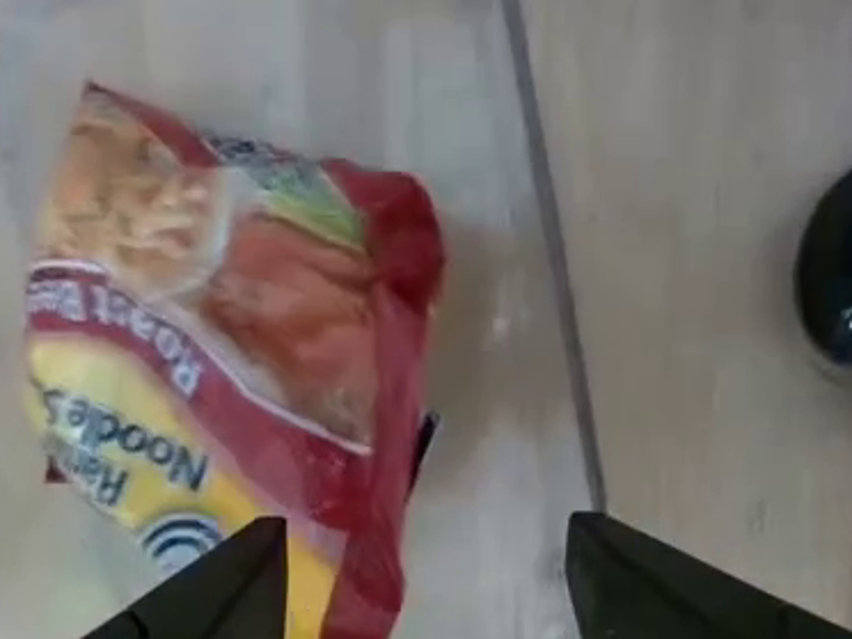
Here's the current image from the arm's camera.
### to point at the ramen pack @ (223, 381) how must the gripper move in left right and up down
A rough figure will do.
0.03 metres left and 0.01 metres up

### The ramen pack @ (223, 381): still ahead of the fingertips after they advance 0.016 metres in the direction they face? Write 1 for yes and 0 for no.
1

